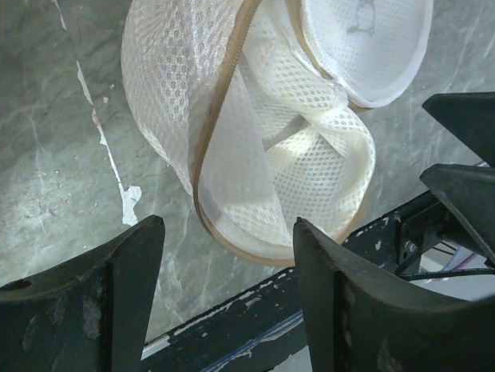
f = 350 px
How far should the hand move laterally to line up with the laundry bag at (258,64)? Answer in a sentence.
For the fingers to line up with the laundry bag at (258,64), the hand should shift 1.5cm to the right.
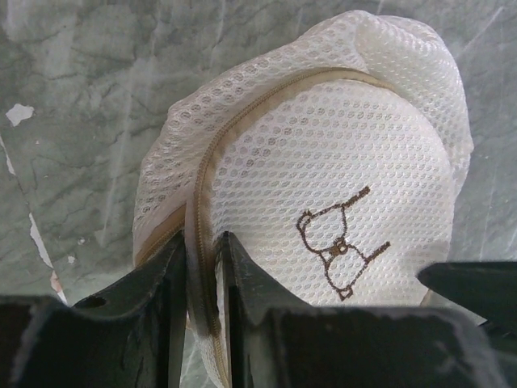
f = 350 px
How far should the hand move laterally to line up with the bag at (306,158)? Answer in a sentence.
For the fingers to line up with the bag at (306,158), the hand should shift 4.1cm to the right.
